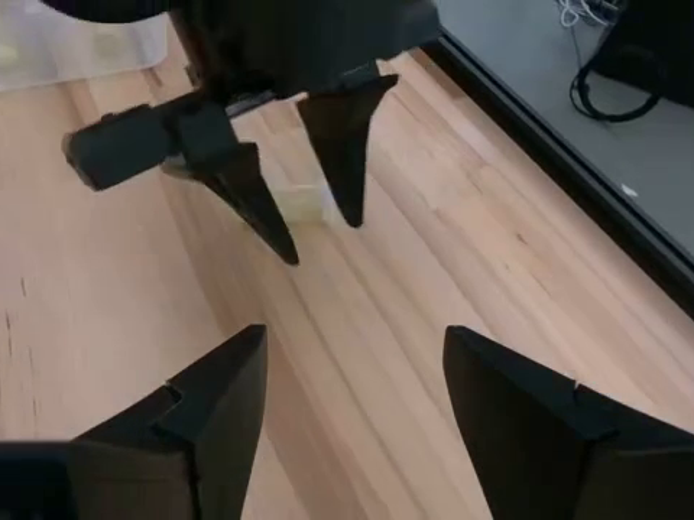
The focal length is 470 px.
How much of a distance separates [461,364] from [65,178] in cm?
30.8

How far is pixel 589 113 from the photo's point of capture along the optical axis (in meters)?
1.950

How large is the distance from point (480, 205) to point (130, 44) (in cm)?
30.1

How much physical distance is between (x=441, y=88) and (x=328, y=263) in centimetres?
22.3

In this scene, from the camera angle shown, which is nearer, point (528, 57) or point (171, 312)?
point (171, 312)

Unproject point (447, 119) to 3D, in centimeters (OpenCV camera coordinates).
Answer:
(8.4, -12.0, 40.3)

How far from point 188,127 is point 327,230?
14.5 cm

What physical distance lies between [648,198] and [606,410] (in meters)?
1.935

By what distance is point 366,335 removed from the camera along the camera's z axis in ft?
0.901

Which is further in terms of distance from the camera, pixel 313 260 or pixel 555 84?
pixel 555 84

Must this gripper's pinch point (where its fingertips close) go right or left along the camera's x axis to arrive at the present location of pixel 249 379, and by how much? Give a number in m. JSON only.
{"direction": "left", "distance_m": 0.022}

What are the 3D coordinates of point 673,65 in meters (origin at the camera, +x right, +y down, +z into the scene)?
(1.281, -0.766, 1.915)

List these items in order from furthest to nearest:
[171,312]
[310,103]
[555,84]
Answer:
[555,84], [171,312], [310,103]

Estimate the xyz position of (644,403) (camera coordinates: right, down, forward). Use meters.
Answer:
(0.172, 0.084, 0.280)

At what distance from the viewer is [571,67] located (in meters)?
2.168

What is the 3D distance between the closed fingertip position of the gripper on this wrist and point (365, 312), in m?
0.175

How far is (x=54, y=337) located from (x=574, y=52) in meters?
2.560

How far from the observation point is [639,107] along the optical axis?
6.397 feet

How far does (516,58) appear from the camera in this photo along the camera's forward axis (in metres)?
2.148

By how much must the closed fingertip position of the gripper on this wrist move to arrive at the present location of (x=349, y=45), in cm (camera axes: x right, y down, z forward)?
(-0.3, -9.3, 5.2)

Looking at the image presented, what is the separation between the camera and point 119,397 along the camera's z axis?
0.232 m

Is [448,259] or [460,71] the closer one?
[448,259]

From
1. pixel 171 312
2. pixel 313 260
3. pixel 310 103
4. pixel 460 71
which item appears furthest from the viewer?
pixel 460 71

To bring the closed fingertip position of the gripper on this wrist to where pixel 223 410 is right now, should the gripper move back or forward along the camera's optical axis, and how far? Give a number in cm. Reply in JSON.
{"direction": "back", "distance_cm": 4.1}

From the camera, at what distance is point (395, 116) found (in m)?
0.394

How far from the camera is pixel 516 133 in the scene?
1.299ft

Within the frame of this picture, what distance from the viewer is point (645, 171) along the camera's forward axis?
1.785 meters
